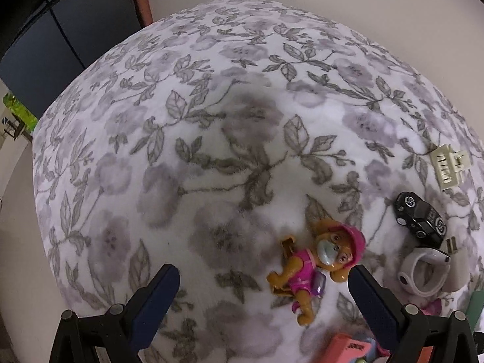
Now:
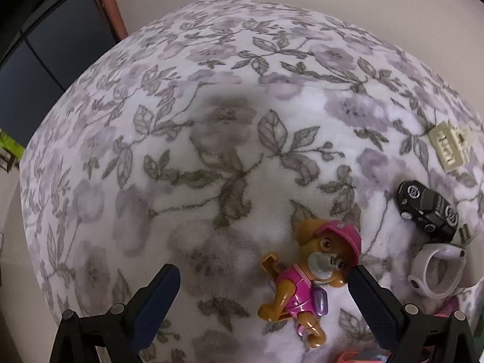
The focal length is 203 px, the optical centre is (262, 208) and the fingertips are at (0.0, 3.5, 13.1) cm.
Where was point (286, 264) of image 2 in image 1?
[298, 247]
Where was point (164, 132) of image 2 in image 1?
[197, 119]
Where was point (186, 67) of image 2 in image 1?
[219, 62]
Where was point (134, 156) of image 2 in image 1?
[165, 138]
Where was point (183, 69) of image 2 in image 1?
[216, 63]
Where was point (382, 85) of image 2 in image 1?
[394, 104]
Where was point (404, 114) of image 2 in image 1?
[411, 134]
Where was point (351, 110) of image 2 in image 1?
[364, 125]
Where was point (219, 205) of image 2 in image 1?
[245, 191]
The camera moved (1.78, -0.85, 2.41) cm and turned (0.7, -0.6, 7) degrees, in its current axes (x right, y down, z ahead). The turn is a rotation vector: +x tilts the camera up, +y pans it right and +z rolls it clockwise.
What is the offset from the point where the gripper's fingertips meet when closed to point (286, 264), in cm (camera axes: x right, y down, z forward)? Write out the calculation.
In image 1: (298, 247)
Lens distortion: small
With the camera's turn undone = (298, 247) rotated by (-0.7, 0.6, -7) degrees = (305, 245)
Disparity in x = 305 - 286 = 19 px
Pixels from centre = 305 - 262 = 43 px
Depth = (focal length * move right - pixels from centre * move ahead) / disparity = (203 * 1.78 - 43 * 2.41) / 19 = (361.34 - 103.63) / 19 = 257.71 / 19 = 13.6 cm
Right of the camera = (x - centre x) * depth / focal length = (286 - 262) * 13.6 / 203 = 1.6 cm
Down from the camera = (y - centre y) * depth / focal length = (264 - 208) * 13.6 / 203 = 3.8 cm
Offset = (right, down, depth) - fingertips = (1.6, 3.8, 13.6) - (0.0, 3.5, 13.1) = (1.6, 0.3, 0.5) cm
Between the fingers? yes
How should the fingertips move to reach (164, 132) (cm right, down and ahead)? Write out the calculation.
In image 1: (197, 119)
Lens distortion: too large to triangulate
Depth ~ 17.3 cm
Right of the camera ~ -9.6 cm
Down from the camera ~ -7.5 cm
Offset = (right, down, depth) - fingertips = (-9.6, -7.5, 17.3) - (0.0, 3.5, 13.1) = (-9.6, -11.0, 4.2) cm
Between the fingers? no
